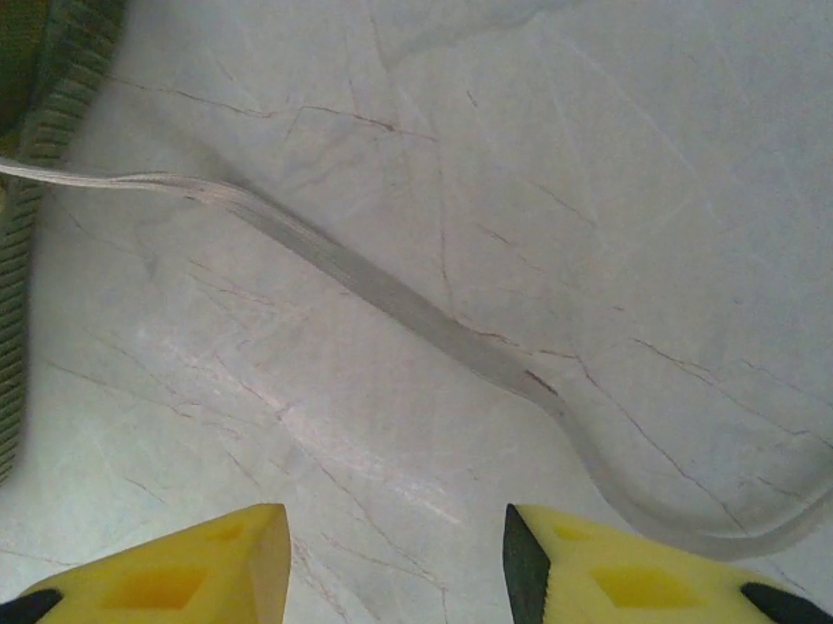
required gripper move to reach the small olive-green shoe at [32, 55]: 9 cm to the left, 8 cm up, 8 cm forward
